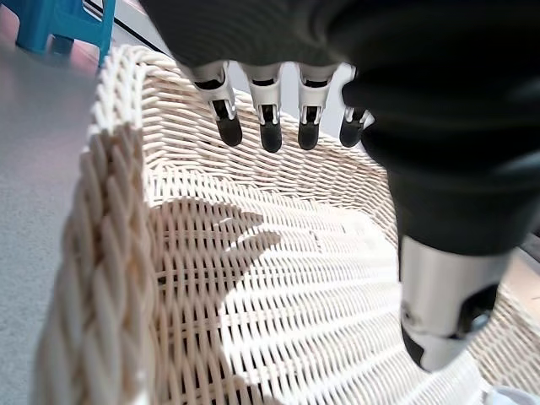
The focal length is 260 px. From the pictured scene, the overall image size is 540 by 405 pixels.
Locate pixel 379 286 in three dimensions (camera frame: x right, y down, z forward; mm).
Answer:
(93, 62, 239)

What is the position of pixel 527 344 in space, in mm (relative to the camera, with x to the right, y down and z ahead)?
(223, 112, 232)

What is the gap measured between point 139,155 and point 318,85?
90 mm

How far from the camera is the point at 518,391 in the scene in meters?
0.219

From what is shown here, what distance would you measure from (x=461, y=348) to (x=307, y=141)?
13.1 centimetres

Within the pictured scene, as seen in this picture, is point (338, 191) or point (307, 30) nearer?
point (307, 30)

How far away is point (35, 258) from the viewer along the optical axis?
0.132 m

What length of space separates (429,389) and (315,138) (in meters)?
0.192

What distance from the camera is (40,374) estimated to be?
0.195ft

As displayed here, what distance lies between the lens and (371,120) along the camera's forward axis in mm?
61

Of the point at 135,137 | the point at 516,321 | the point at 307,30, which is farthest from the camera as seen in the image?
the point at 516,321

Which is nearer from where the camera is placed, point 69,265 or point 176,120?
point 69,265

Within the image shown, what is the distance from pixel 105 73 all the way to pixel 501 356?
1.185ft

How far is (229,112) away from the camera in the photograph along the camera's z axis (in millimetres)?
133

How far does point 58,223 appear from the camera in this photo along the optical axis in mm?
155

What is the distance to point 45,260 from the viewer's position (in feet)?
0.442

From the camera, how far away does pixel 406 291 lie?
0.239 feet

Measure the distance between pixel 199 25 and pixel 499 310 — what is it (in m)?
0.324

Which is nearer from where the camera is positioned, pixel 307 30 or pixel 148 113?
pixel 307 30

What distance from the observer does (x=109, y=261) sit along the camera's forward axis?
0.074m

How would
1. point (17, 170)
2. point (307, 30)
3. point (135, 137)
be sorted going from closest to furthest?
point (307, 30) < point (135, 137) < point (17, 170)

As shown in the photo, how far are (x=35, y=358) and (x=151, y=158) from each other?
0.139m

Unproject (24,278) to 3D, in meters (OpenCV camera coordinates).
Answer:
(-0.118, 0.029, 0.123)
